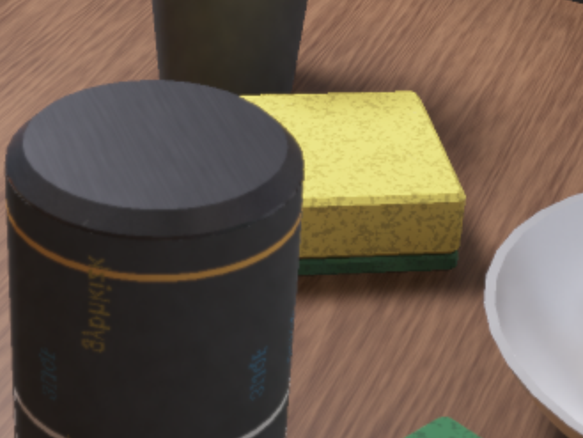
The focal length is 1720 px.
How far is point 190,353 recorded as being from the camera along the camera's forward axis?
0.37m

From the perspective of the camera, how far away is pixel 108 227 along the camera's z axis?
35.1 cm

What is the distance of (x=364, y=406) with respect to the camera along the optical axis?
498 millimetres

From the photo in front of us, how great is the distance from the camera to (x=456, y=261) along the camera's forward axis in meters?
0.56

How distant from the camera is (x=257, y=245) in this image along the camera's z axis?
363mm

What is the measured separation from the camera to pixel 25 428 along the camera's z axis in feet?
1.30

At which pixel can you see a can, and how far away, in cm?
(151, 350), 36.5 cm
